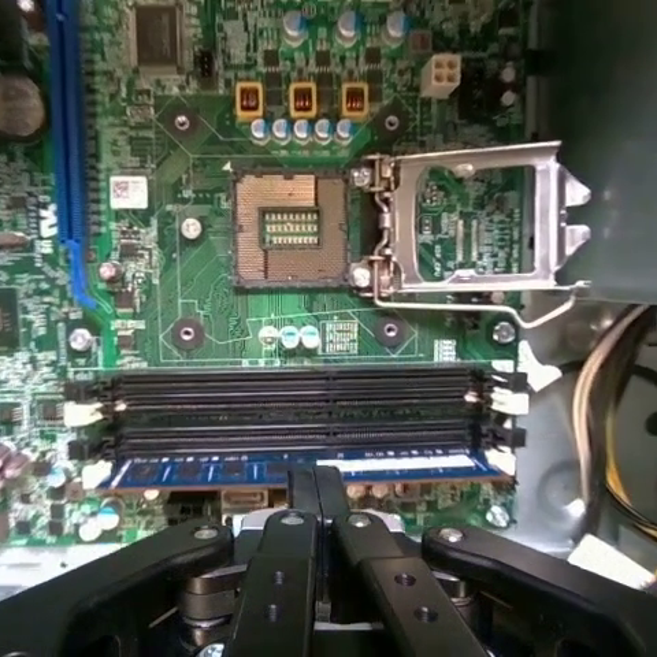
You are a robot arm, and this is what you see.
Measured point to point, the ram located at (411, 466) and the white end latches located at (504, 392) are 0.044 m apart.
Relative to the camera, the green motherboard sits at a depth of 0.198 m.
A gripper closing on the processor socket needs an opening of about 0.039 m.
